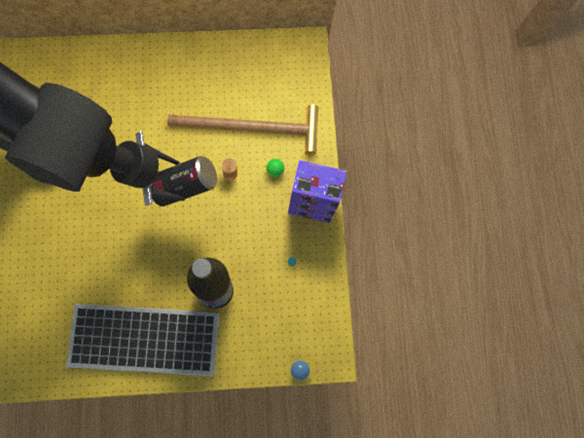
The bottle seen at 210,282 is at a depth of 0.95 metres.
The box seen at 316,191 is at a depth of 1.08 metres.
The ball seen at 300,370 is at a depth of 1.11 metres.
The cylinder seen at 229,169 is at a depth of 1.19 metres.
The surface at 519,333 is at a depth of 1.88 metres.
